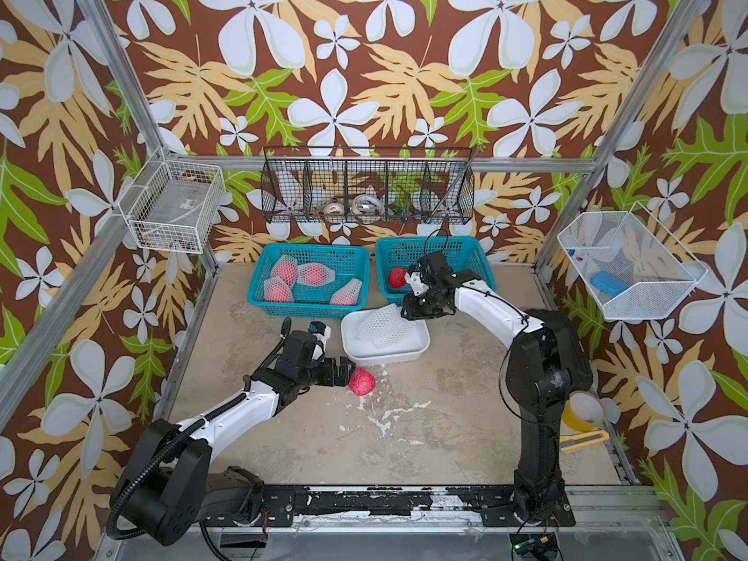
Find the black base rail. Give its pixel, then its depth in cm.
(496, 507), 75.4 cm
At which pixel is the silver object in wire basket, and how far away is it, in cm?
(366, 205), 98.4 cm
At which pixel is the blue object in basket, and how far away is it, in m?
(608, 283), 0.816 m
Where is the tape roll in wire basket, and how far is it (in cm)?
(334, 209), 97.6 cm
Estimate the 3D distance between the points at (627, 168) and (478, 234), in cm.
42.0
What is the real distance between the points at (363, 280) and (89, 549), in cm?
87.4
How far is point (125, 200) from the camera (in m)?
0.797
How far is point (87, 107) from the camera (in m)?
0.695
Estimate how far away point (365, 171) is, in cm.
95.4
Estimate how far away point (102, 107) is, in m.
0.740
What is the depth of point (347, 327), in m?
1.008
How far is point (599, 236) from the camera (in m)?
0.974
